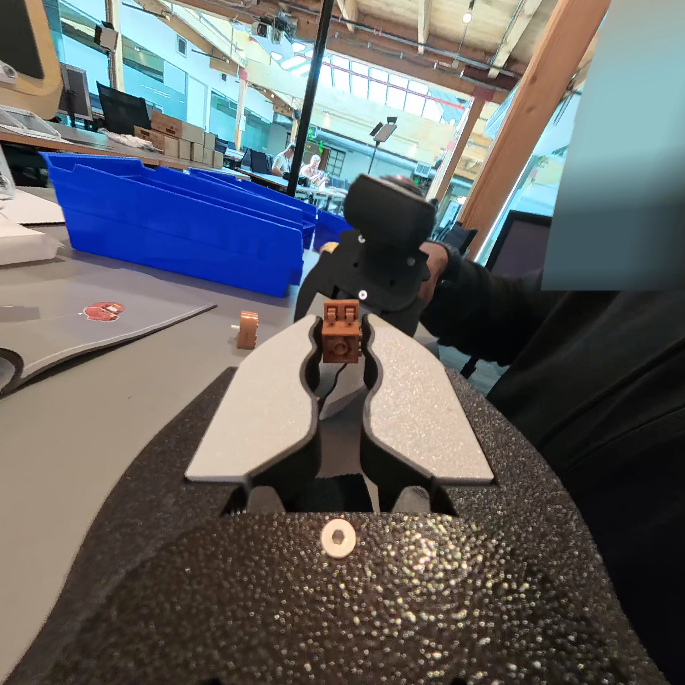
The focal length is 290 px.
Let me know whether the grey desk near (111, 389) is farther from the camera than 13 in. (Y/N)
N
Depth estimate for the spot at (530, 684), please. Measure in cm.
3.6 cm
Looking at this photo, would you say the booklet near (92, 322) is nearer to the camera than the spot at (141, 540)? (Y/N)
N
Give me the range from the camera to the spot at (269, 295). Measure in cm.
42.3 cm
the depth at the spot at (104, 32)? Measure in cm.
365.8 cm
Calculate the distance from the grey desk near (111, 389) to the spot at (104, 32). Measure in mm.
5997 mm
